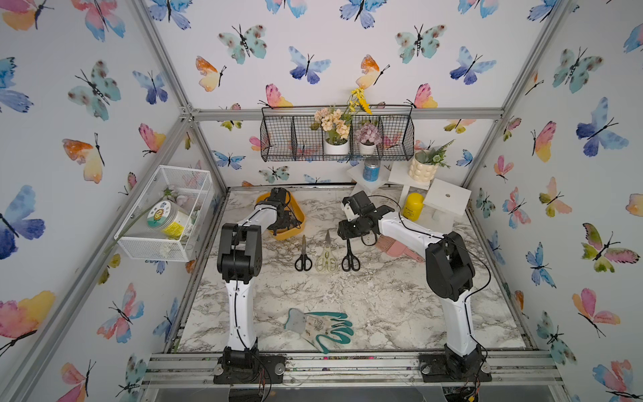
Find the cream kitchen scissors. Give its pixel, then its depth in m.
(327, 260), 0.983 m
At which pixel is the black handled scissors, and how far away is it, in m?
(304, 262), 0.983 m
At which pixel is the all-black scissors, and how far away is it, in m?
(349, 262), 0.983 m
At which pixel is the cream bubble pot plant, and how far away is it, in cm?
(422, 169), 89.1 cm
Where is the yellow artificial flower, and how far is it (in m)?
(360, 93), 0.833 m
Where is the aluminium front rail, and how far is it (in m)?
(162, 369), 0.765 m
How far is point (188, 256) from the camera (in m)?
0.663
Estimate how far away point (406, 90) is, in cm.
92.8
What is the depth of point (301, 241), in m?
1.050
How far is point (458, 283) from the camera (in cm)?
55.5
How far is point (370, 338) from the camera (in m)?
0.814
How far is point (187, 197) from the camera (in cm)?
77.6
